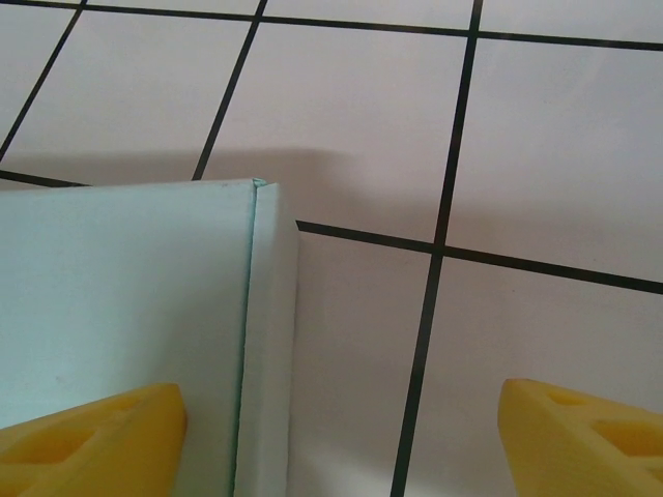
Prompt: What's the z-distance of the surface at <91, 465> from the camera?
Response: 2.4 in

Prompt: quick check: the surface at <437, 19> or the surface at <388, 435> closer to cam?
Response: the surface at <388, 435>

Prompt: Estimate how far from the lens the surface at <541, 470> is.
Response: 3.0 in

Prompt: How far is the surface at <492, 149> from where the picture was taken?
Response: 6.1 in

